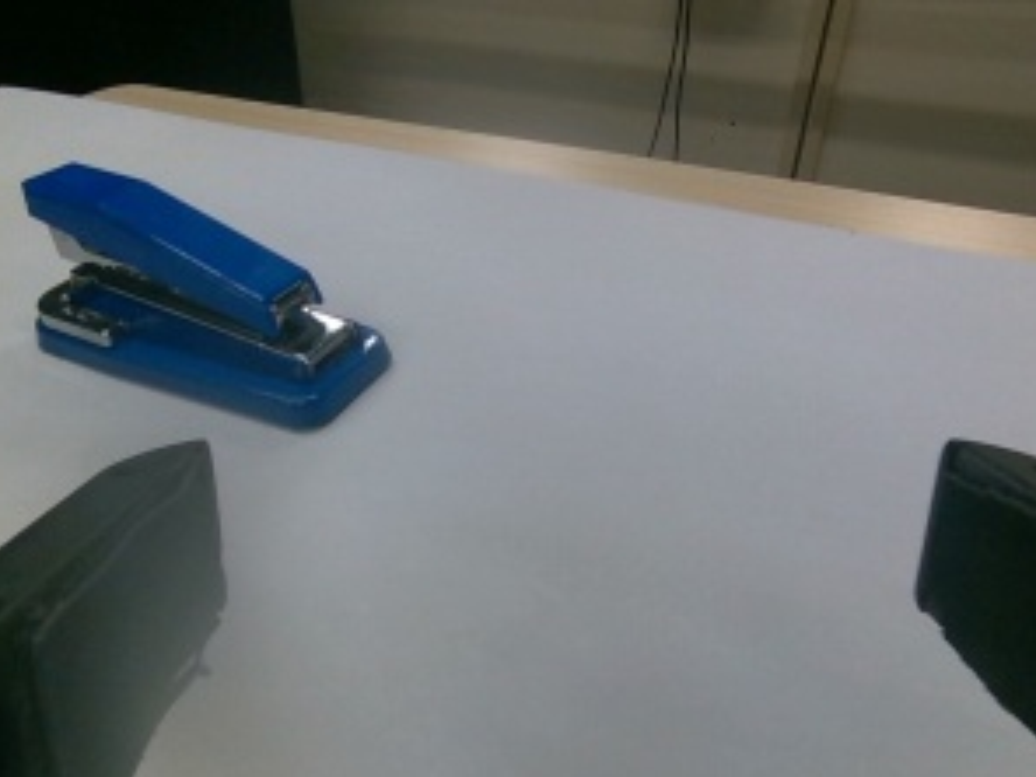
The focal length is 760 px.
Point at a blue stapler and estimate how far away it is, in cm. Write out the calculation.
Location: (183, 309)
Endpoints: (167, 387), (221, 225)
Apparent size = √((221 - 167)² + (387 - 225)²) = 171 px
True size ≈ 5.7 cm
Distance from the camera = focal length × true size / apparent size = 760 × 5.7 / 171 = 25.3 cm
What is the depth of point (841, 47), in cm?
124.5
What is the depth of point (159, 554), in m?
0.076
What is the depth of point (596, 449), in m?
0.230
